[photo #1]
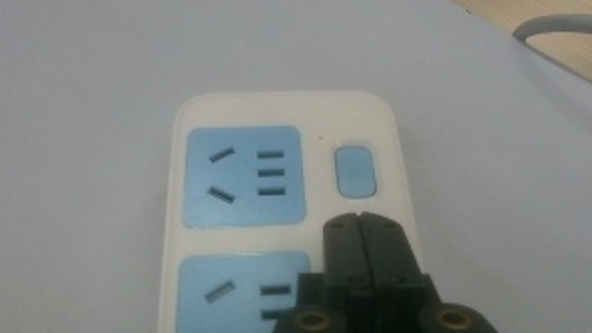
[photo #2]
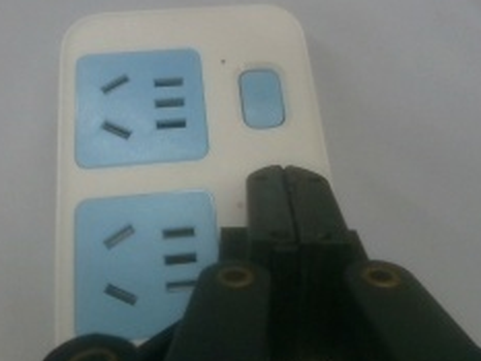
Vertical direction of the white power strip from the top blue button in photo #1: down
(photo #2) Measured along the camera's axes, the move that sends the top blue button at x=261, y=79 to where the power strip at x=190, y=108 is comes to 0.8 inches to the left, 0.3 inches down and 0.2 inches back.
